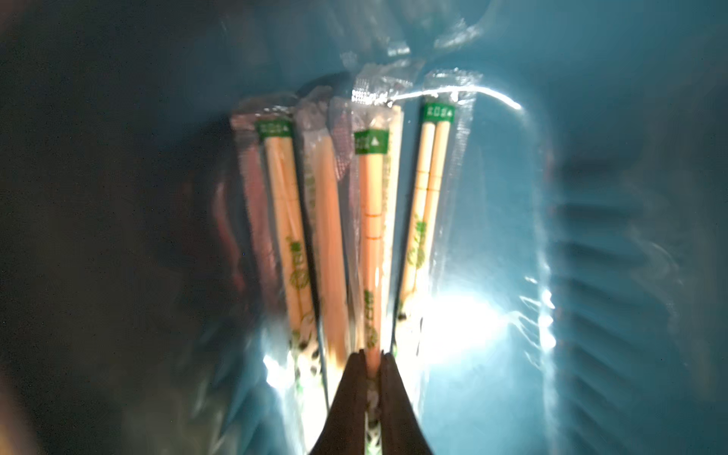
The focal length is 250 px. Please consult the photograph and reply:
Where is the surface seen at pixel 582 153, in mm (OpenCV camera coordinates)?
(76, -22, 90)

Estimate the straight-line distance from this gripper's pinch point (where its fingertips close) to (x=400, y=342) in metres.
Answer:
0.02

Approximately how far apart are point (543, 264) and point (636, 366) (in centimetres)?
4.3

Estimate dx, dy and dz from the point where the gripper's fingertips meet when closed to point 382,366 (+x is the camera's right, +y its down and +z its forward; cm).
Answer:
(0.5, -0.5, -1.0)

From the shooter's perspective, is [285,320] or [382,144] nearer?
[382,144]

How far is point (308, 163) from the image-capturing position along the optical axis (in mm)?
94

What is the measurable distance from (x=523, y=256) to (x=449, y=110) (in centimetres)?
6.7

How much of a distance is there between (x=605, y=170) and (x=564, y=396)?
10.6 cm

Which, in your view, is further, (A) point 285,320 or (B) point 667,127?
(A) point 285,320

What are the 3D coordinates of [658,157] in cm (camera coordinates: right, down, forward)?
(8.1, -1.7, 7.1)

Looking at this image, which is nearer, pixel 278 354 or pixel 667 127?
pixel 667 127

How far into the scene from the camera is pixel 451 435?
12.8cm

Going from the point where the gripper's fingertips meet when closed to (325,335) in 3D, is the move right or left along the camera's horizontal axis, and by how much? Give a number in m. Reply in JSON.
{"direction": "left", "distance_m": 0.018}

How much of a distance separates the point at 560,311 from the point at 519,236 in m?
0.04

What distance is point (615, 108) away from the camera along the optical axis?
7.3 cm

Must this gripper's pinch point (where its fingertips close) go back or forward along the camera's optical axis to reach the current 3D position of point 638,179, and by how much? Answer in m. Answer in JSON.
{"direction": "back", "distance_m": 0.018}

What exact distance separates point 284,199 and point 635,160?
0.370 ft

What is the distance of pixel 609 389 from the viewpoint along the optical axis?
10.5 centimetres

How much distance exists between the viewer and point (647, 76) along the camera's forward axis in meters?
0.06

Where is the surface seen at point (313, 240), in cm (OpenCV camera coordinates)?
(-2.1, 0.7, 10.1)

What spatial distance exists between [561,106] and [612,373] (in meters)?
0.10

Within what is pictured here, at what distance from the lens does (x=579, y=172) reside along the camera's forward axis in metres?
0.09

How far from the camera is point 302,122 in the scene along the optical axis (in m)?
0.09

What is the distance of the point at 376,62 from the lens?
0.09 meters

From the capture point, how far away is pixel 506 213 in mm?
107
